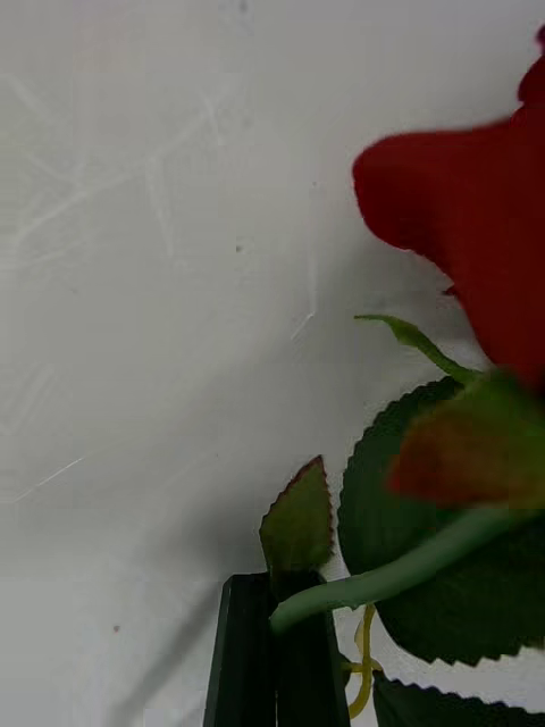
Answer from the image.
Q: Is the spot at pixel [211, 466] in excess of 10 inches from the lens? Answer in JSON.
A: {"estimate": false}
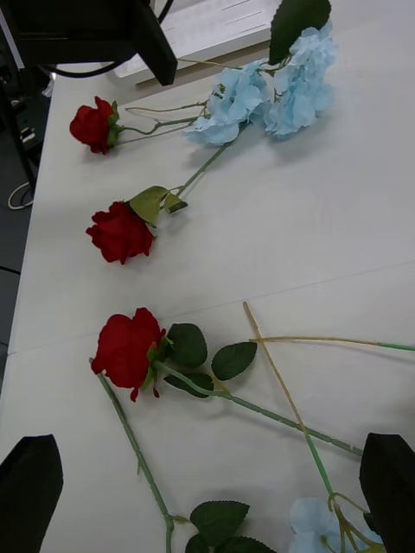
Q: Is the spot at pixel [214, 6] in excess of 10 inches from the lens? Answer in JSON.
A: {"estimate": true}
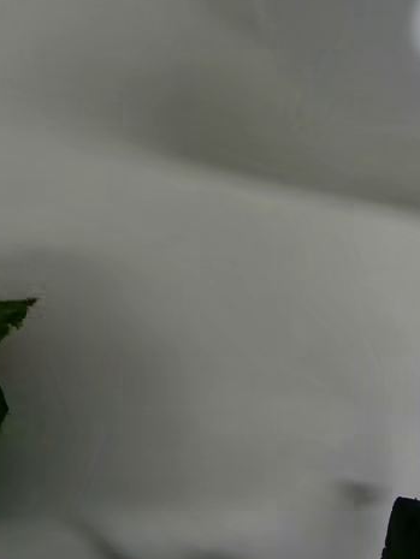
Q: Is the spot at pixel [230, 253] in excess of 6 inches from the lens? Answer in JSON.
A: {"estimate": false}
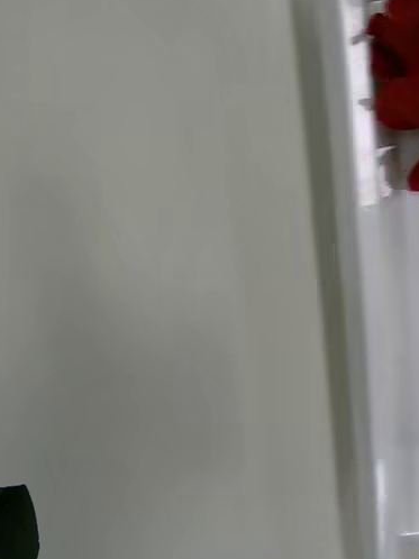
Q: Is the spot at pixel [253, 36] in excess of 6.8 inches from the lens? Answer in JSON.
A: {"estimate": true}
